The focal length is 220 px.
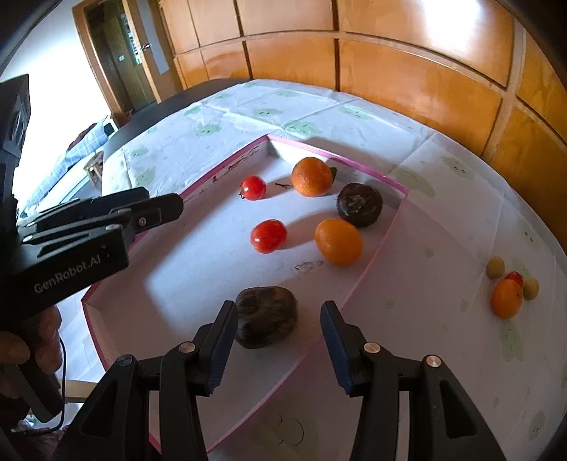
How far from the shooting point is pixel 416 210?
0.20 metres

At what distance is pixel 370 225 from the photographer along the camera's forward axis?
0.19 metres

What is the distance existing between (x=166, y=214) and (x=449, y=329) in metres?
0.24

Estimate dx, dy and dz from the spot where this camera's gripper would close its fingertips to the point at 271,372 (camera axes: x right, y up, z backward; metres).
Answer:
(-0.006, -0.052, -0.008)

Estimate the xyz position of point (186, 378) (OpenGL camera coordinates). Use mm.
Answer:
(-30, -42, -57)

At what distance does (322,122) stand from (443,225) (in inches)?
9.69

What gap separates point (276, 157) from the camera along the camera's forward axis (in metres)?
0.26

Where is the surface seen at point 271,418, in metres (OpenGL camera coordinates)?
(-0.005, -0.120, -0.120)

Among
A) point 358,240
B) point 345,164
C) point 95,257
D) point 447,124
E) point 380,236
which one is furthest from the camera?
point 447,124

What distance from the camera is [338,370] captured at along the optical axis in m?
0.08

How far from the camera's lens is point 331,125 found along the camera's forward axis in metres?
0.30

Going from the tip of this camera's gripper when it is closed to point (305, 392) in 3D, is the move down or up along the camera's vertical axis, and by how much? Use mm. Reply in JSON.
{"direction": "down", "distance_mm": 65}

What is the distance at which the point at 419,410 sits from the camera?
0.156 ft

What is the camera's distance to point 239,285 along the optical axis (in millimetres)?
177

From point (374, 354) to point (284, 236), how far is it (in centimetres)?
12.8

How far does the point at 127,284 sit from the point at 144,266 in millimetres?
28

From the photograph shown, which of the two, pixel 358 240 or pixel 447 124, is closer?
pixel 358 240

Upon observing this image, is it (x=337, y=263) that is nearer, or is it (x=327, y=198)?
(x=337, y=263)

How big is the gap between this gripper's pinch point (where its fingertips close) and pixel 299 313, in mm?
36

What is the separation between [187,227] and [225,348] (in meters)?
0.17

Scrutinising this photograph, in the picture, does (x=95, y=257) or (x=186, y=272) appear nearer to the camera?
(x=95, y=257)

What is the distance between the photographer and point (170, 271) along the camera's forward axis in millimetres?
191

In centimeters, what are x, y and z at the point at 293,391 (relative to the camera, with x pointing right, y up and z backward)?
(1.1, -10.1, -12.9)

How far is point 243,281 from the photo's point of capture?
0.585ft

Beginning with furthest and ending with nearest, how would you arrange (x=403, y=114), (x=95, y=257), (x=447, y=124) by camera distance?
(x=403, y=114) > (x=447, y=124) > (x=95, y=257)

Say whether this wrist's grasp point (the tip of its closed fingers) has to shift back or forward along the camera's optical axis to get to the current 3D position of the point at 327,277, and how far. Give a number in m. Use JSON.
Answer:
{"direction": "forward", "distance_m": 0.042}

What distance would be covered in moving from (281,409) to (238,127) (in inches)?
15.76
